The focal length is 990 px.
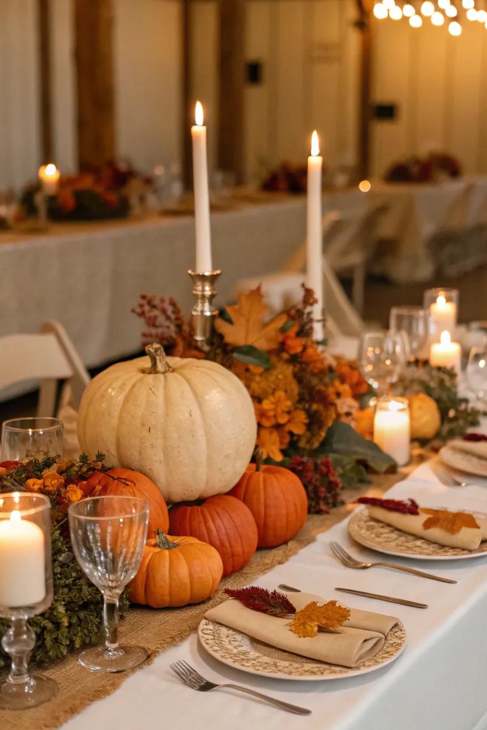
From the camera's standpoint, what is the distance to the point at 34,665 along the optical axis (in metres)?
1.06

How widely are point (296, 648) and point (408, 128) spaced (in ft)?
42.7

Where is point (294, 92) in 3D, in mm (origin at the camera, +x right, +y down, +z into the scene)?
(710, -3817, 13762)

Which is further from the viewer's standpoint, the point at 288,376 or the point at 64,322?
the point at 64,322

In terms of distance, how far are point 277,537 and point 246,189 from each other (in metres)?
6.67

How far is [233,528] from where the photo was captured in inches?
52.0

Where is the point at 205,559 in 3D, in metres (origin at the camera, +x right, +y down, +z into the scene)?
(-0.05, 0.24, 1.21)

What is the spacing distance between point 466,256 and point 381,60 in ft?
13.0

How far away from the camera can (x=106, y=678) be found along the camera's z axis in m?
1.04

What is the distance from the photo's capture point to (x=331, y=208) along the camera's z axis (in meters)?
7.37

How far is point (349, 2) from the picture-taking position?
521 inches

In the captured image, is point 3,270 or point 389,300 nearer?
point 3,270

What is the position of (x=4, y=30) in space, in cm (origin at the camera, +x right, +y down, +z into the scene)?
(-247, -347, 1014)

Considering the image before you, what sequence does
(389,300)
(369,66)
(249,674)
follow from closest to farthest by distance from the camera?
(249,674) < (389,300) < (369,66)

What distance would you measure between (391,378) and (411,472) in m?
0.27

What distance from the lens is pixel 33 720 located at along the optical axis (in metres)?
0.95

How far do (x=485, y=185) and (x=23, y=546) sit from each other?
10238mm

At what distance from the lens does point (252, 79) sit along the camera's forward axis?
45.6 ft

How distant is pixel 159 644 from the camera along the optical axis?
112 centimetres

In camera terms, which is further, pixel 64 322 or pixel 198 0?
pixel 198 0

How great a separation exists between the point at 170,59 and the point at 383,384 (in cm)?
1242

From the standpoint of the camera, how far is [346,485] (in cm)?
170

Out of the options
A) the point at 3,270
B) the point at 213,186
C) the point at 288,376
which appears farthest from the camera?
the point at 213,186
